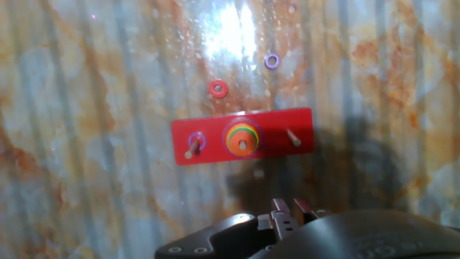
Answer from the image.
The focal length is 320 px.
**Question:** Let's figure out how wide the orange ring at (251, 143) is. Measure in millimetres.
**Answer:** 31 millimeters.

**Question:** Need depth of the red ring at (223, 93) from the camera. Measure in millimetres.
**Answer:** 411 millimeters.

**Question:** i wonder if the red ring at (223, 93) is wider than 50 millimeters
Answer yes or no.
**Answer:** No.

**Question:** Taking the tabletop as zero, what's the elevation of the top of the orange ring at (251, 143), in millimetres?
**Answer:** 60 millimeters.

